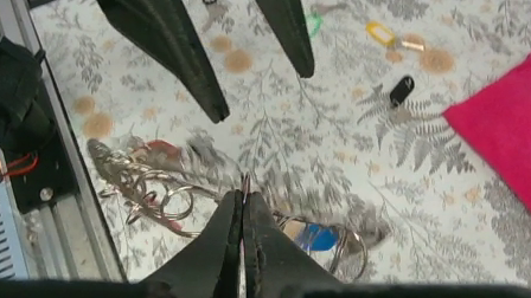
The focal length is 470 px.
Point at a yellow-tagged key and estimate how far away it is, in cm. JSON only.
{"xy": [381, 33], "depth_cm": 64.2}
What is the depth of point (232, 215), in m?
0.119
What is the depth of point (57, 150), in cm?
55.9
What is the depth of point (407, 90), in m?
0.584
